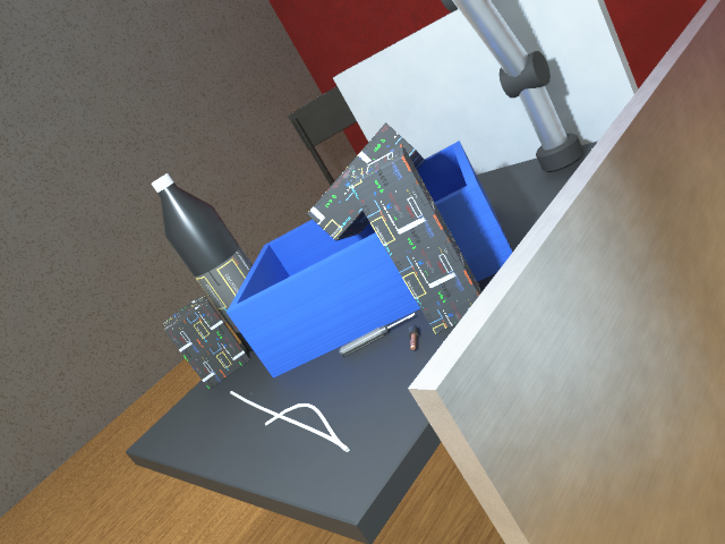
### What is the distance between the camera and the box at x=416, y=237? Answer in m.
The box at x=416, y=237 sits about 0.705 metres away.

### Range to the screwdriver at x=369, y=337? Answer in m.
0.819 metres, roughly.

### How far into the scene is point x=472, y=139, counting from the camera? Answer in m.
Roughly 1.201 metres from the viewpoint.

